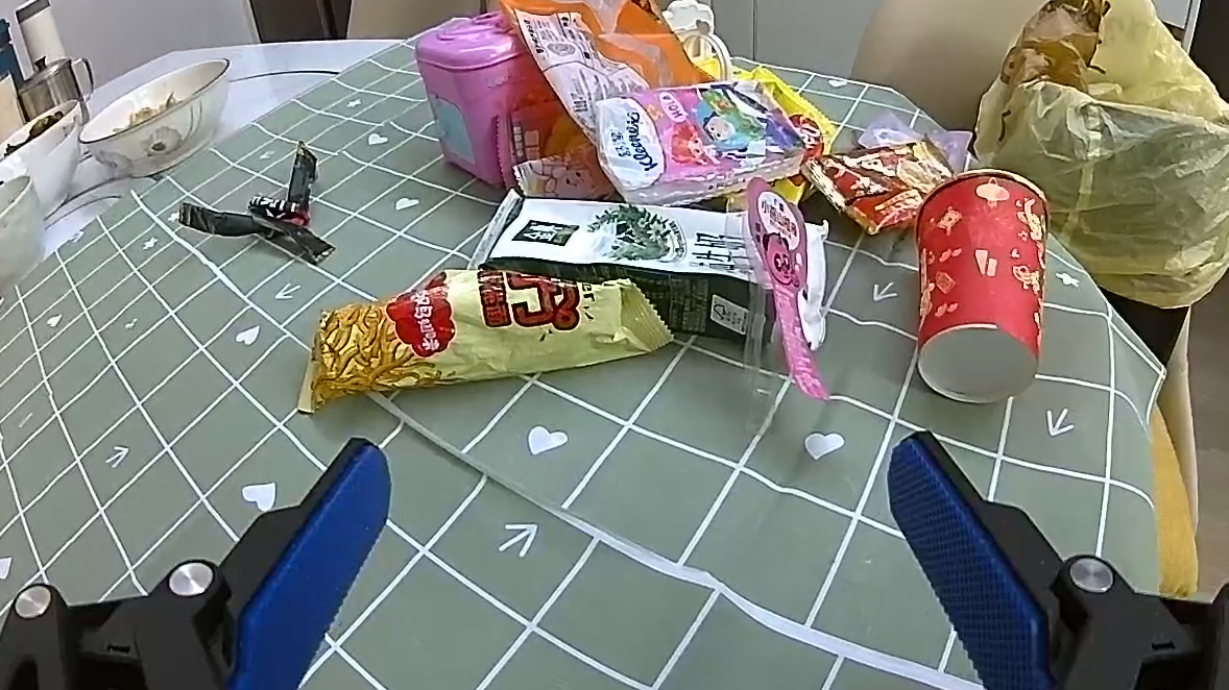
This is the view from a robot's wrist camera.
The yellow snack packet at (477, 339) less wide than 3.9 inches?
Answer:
yep
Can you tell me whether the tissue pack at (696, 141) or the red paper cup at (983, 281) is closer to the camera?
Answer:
the red paper cup
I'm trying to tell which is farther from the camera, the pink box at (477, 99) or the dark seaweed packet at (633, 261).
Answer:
the pink box
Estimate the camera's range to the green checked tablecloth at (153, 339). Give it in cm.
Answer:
29.6 centimetres
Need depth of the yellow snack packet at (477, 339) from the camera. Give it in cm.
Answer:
25.1 centimetres
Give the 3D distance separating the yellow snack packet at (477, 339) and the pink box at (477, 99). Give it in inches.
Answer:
6.6 inches
